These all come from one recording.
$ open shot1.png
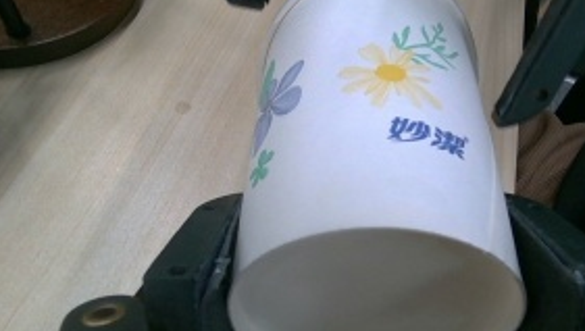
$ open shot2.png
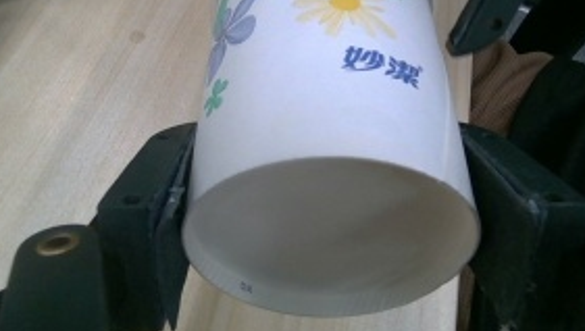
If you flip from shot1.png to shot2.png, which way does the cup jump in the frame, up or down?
Up.

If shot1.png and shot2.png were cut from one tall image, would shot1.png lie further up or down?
Up.

